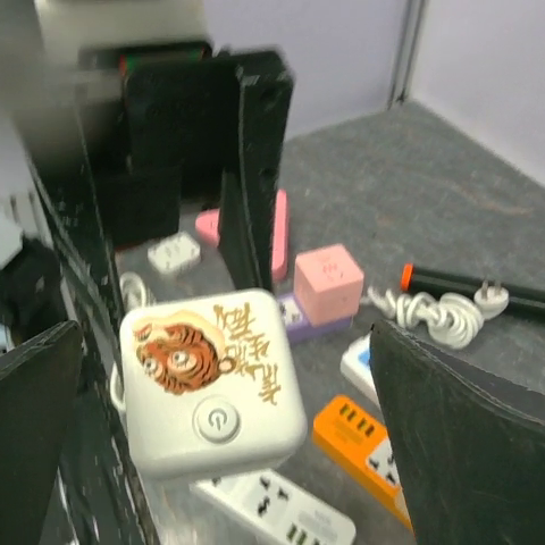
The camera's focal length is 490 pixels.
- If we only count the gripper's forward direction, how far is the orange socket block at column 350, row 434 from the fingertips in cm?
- 9.9 cm
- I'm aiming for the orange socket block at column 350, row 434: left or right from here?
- right
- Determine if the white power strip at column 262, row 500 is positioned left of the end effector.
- no
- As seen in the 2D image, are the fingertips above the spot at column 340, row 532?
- yes
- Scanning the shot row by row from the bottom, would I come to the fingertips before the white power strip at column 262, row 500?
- no
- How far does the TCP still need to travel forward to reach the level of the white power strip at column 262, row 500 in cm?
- 4.0 cm
